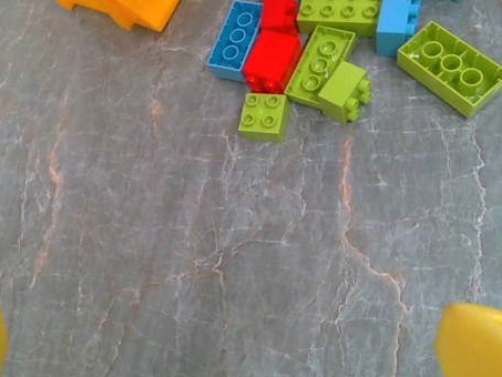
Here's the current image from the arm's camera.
Looking at a see-through print of this image from the printed side, is the lime green brick at (457, 71) to the left or right of the red lego brick at (275, 57)?
=> Right
After mirroring the image left-to-right, on which side of the gripper, left or right, would the red lego brick at (275, 57) sit?
=> Left
If you reflected this image in a mirror held along its bottom edge, would the reflection show the small lime brick at (265, 112) to the left or right of the lime green brick at (457, 71)?
=> Left
